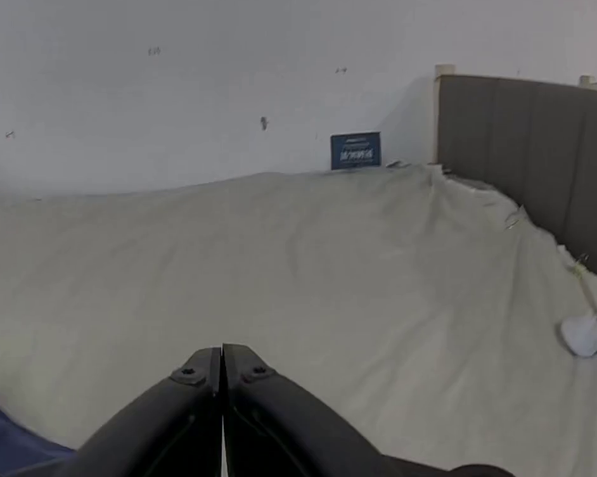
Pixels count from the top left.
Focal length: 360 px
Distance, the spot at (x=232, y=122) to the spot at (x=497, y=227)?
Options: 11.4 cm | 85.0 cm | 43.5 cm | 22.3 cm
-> 85.0 cm
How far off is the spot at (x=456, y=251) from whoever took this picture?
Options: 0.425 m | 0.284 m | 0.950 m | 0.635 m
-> 0.635 m
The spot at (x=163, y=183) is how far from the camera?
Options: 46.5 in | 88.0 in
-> 46.5 in
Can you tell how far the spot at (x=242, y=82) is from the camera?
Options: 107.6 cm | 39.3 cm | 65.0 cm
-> 107.6 cm
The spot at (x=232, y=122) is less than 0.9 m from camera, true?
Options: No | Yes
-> No
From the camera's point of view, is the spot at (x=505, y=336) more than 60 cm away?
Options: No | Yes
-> No
